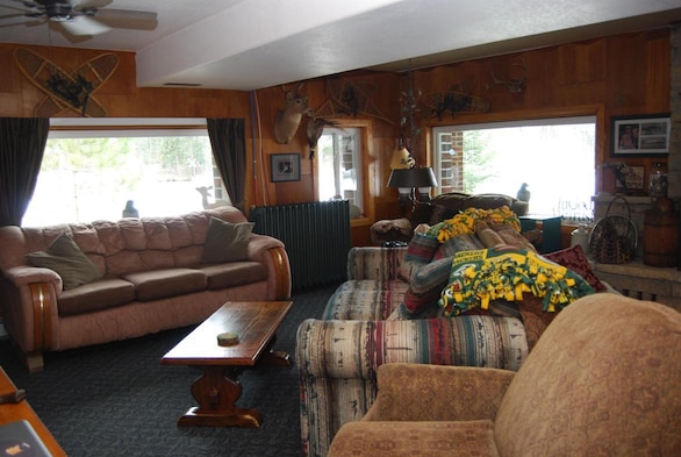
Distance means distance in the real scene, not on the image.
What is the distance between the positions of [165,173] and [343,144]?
7.40ft

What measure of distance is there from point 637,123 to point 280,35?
12.1 feet

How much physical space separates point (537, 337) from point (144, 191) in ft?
15.1

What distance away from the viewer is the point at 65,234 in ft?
16.2

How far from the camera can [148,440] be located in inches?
123

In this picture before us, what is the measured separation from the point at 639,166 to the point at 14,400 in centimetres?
535

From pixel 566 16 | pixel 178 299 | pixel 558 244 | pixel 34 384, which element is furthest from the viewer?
pixel 558 244

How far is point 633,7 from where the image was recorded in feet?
10.1

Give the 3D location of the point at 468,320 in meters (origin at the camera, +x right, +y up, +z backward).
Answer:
(0.53, -0.38, -2.46)

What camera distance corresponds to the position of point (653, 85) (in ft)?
17.7

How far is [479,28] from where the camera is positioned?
3.49 m

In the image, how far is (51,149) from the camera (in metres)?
5.43

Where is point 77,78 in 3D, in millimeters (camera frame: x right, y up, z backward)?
(-2393, 1362, -5387)

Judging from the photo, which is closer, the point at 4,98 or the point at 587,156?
the point at 4,98

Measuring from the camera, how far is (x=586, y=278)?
2803mm

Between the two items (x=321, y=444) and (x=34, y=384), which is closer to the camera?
(x=321, y=444)

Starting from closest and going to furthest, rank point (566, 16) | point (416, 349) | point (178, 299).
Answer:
point (416, 349) → point (566, 16) → point (178, 299)

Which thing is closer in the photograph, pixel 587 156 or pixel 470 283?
pixel 470 283

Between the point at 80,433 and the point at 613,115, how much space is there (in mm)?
5231

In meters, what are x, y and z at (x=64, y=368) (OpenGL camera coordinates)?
(-2.02, -1.02, -4.30)

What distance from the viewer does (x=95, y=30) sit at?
3469 millimetres

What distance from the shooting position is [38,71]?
17.1 ft

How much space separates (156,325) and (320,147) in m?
3.11
